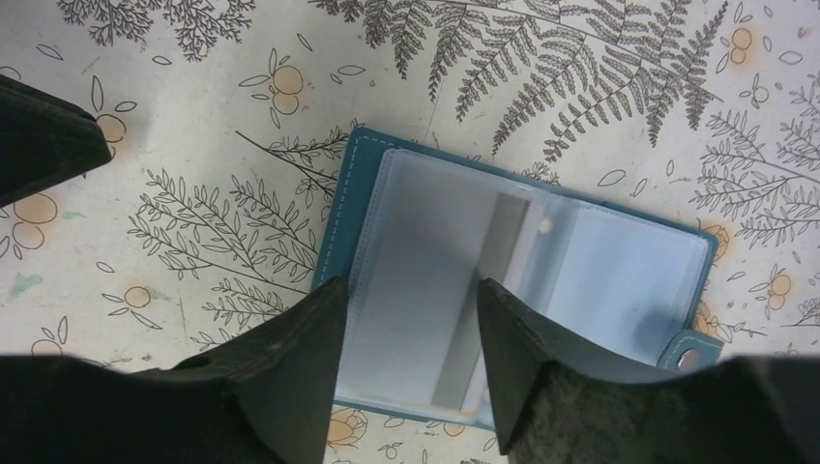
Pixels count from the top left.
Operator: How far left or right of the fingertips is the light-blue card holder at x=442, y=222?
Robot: Right: 1 centimetre.
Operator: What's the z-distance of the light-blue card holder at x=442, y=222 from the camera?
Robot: Around 16 centimetres.
